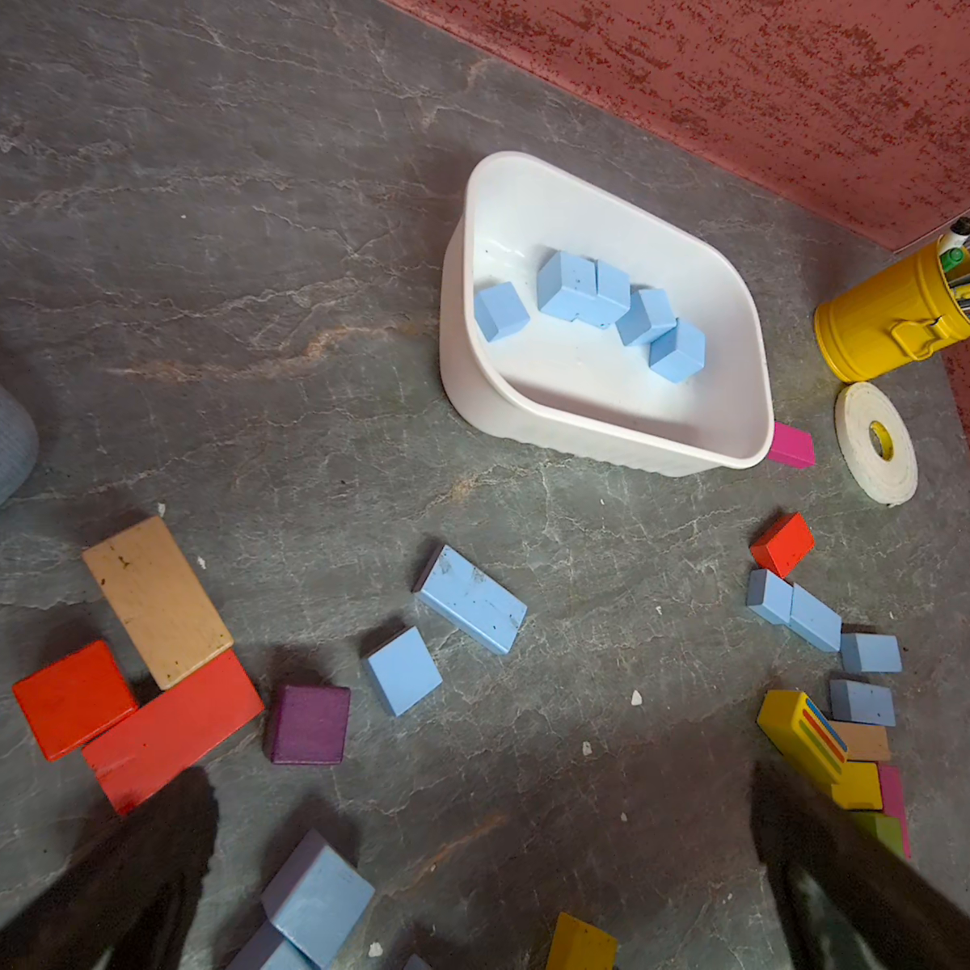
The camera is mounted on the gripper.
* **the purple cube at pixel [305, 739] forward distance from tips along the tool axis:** 3.8 inches.
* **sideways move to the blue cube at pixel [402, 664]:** 1.6 inches to the left.
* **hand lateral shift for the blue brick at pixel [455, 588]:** 0.6 inches to the left.
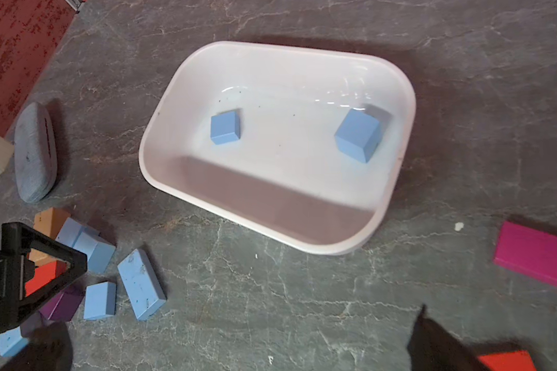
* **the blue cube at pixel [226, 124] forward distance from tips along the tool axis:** 11.6 inches.
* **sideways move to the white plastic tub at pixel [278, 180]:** 1.6 inches to the right.
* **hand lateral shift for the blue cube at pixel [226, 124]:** 0.5 inches to the left.
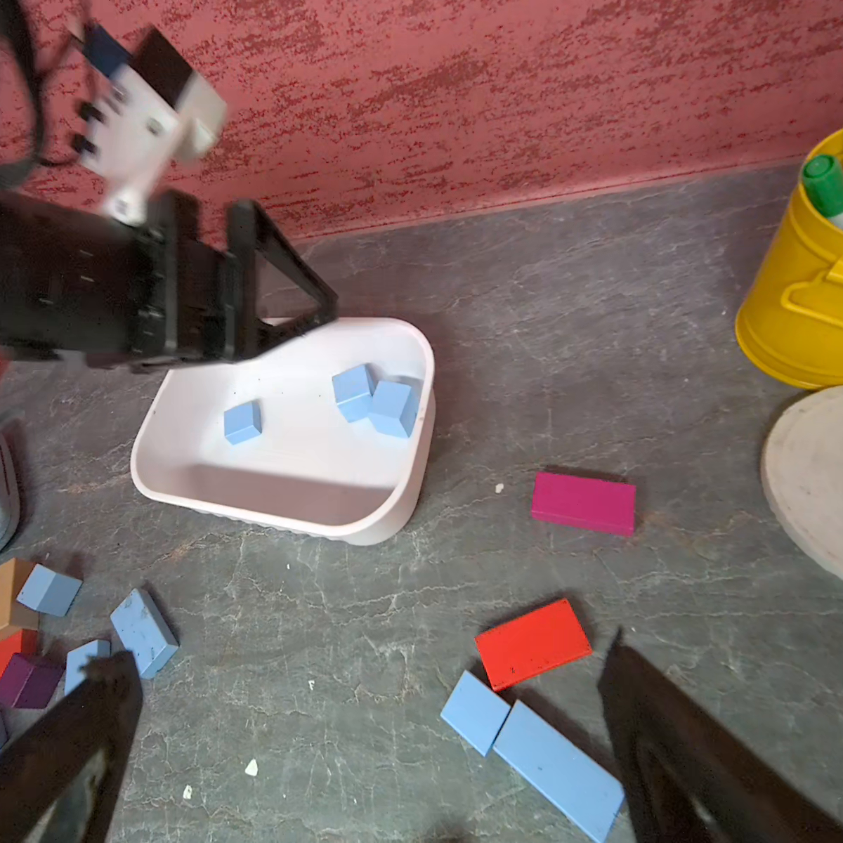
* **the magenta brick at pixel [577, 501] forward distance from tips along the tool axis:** 7.5 inches.
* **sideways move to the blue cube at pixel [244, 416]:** 4.5 inches to the left.
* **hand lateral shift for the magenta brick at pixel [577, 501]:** 5.4 inches to the right.
